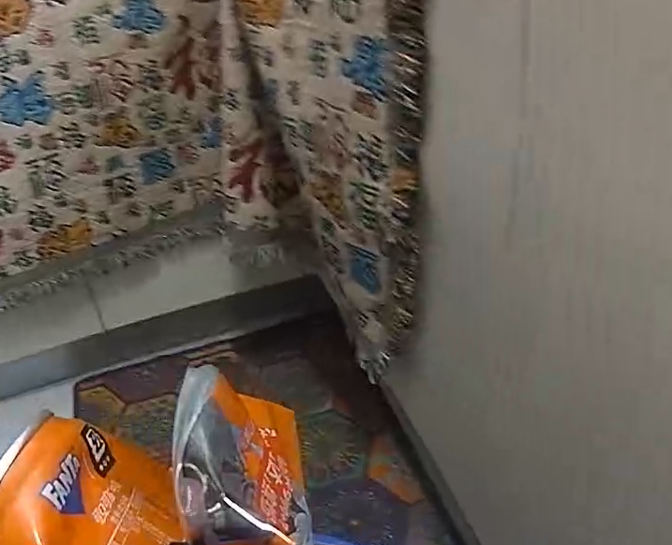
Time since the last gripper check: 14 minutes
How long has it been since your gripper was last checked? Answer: 14 minutes
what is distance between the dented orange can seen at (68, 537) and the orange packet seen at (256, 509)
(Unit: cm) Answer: 3.8 centimeters
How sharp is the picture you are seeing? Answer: The picture is rather soft, with fine details smeared.
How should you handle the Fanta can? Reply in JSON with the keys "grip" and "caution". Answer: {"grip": "close gently around the sides of the can", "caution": "avoid squeezing hard, as thin metal crushes easily and any liquid left inside could spill"}
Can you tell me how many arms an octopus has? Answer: An octopus has eight arms.
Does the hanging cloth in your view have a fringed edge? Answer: Yes, the cloth has a fringe along its edge.
